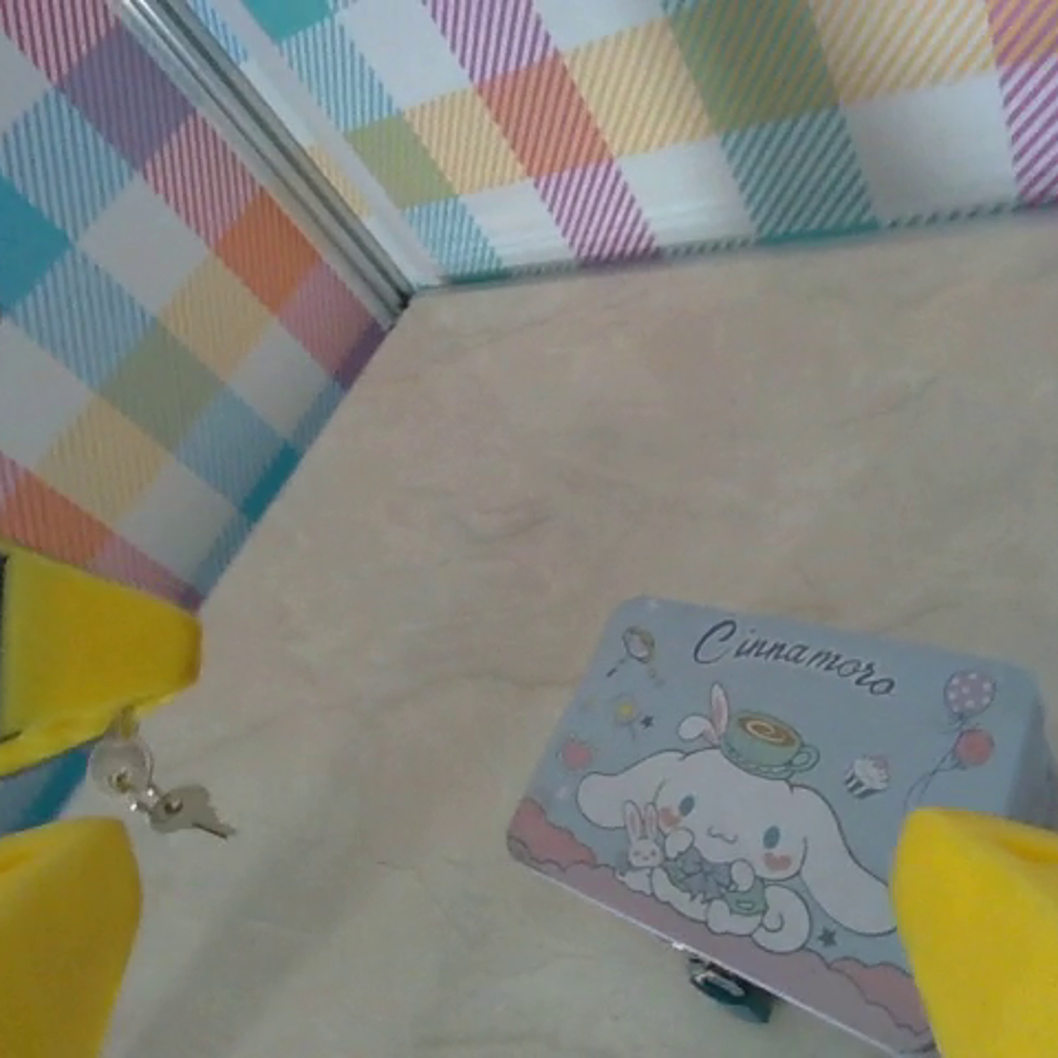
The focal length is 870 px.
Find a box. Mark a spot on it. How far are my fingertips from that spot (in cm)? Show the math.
Where the fingertips would meet: pixel (512, 858), depth ≈ 9.3 cm
Box: pixel (737, 765), depth ≈ 32.4 cm
Forward = object depth - fingertip depth = 32.4 - 9.3 = 23.1 cm
Right of the fingertips ≈ 8.8 cm
Down from the fingertips ≈ 5.3 cm
Total distance = √(forward² + right² + down²) = √(23.1² + 8.8² + 5.3²) = 25.3 cm
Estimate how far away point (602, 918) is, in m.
0.40
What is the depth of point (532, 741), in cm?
47.8
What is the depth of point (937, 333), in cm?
48.9
